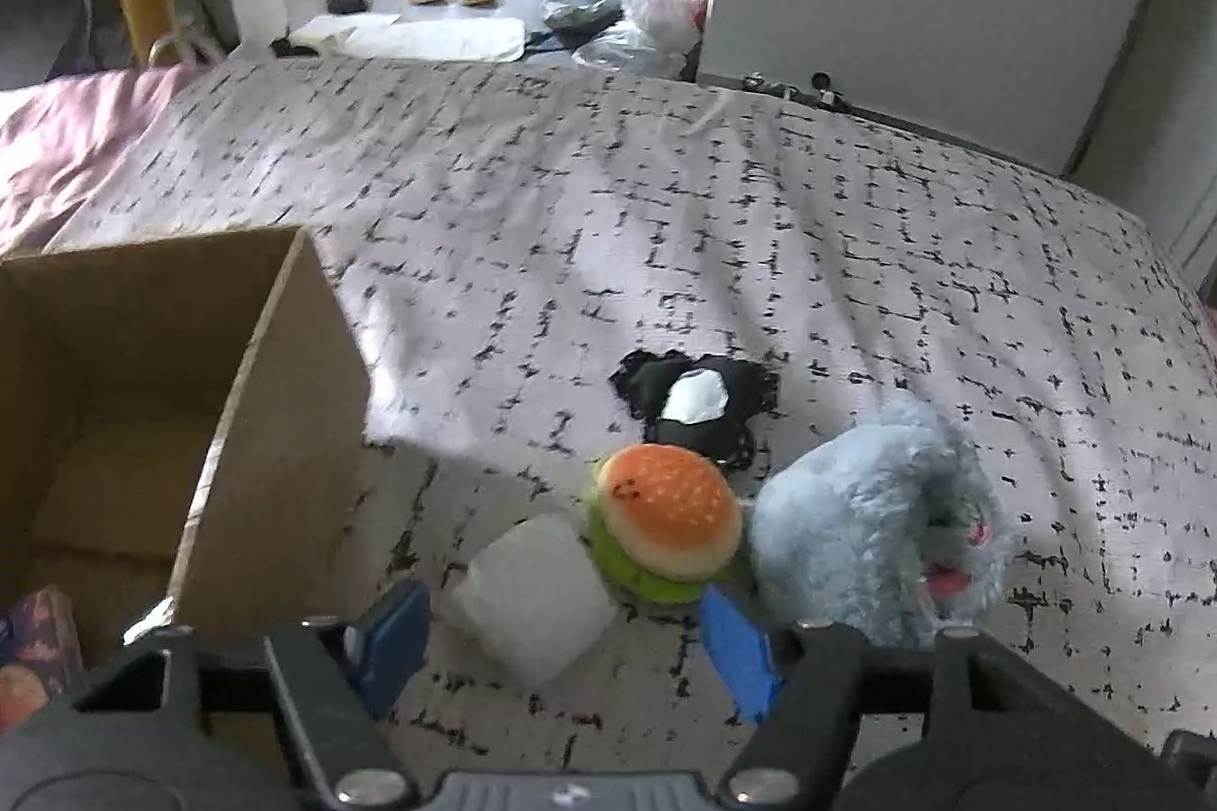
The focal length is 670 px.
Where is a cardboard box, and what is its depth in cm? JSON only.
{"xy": [138, 424], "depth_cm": 24.1}
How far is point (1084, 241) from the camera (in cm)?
34.9
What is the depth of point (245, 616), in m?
0.139
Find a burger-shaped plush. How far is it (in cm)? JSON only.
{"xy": [665, 518], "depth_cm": 20.3}
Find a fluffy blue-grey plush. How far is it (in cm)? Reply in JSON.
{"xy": [880, 534], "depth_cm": 16.6}
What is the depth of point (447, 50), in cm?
135.7
